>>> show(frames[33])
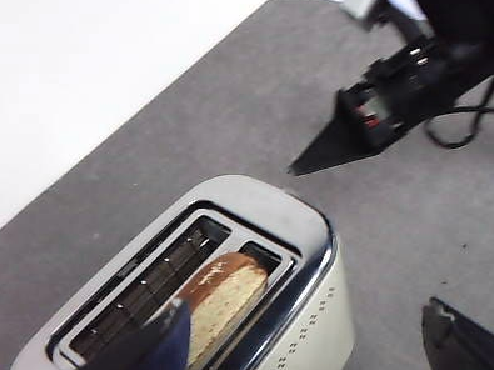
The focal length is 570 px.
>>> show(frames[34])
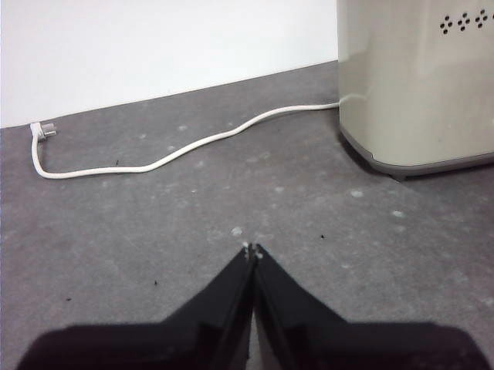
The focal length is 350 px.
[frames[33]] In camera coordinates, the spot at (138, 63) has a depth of 87.0 cm.
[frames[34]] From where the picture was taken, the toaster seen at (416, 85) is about 29.3 cm away.
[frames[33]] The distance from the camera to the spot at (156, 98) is 91.4 cm.
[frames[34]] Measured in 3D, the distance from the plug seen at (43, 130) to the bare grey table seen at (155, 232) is 41.0 cm.
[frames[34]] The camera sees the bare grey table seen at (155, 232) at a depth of 34.8 cm.
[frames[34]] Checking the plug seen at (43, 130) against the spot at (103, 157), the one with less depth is the spot at (103, 157).
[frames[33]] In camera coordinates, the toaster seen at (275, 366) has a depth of 40.2 cm.
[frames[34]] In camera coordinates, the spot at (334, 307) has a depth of 24.5 cm.
